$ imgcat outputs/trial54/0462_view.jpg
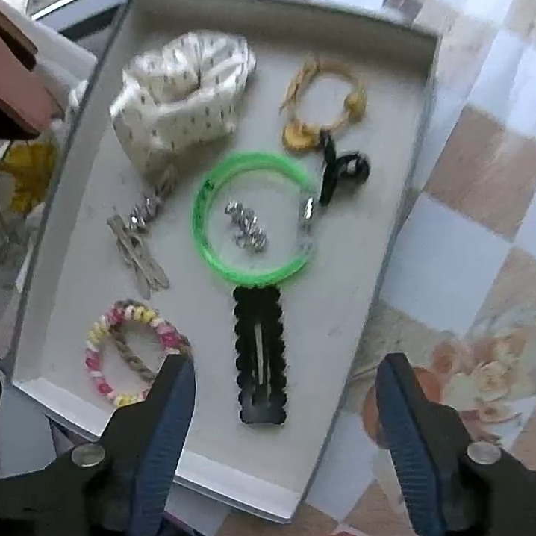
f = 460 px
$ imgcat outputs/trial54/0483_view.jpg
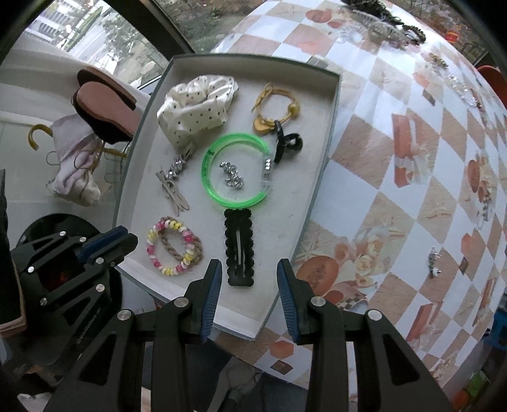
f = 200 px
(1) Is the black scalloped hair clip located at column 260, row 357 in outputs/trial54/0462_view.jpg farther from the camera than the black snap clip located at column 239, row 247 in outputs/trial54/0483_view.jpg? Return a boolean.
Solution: true
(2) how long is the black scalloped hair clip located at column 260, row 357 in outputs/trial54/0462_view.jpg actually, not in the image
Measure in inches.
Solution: 3 inches
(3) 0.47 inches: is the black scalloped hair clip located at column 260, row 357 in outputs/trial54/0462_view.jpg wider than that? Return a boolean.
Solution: true
